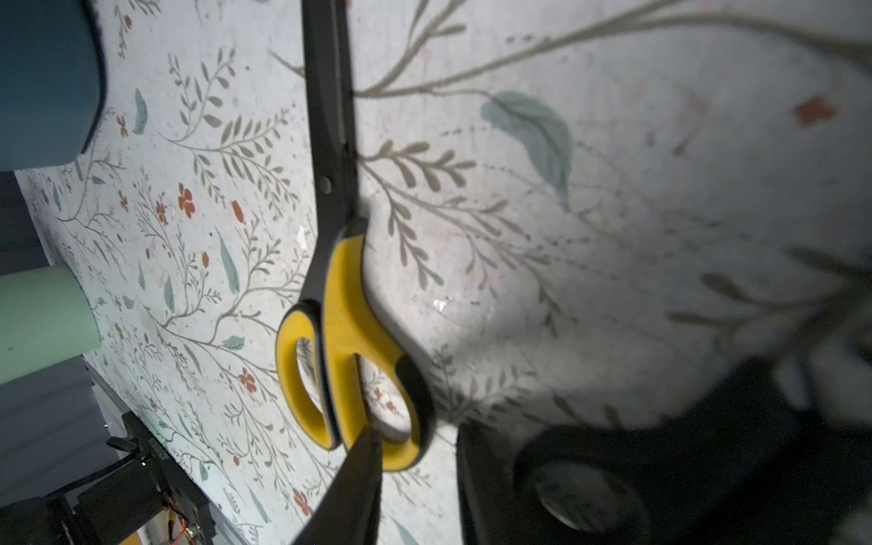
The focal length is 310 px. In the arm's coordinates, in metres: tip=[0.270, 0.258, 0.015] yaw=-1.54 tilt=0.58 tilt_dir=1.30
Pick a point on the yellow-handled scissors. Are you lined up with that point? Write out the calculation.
Yellow-handled scissors: at (331, 316)
Spot straight below the gripper: (430, 432)
Offset right in the image ~ -0.034 m
Offset up in the image ~ 0.033 m
Image right, in the arm's axes = (cos(yaw), sin(yaw)) = (cos(-1.54), sin(-1.54)) = (0.031, -1.000)
Image up, in the arm's axes = (-sin(yaw), cos(yaw)) = (1.000, 0.031)
Move = offset right * image right + offset up * image up = -0.034 * (0.031, -1.000) + 0.033 * (1.000, 0.031) = (0.032, 0.035) m
New position = tip + move = (0.270, 0.258) + (0.032, 0.035) = (0.302, 0.293) m
Length of the move = sqrt(0.032**2 + 0.035**2) = 0.047 m
Lined up (within 0.02 m)? 0.047 >= 0.02, so no
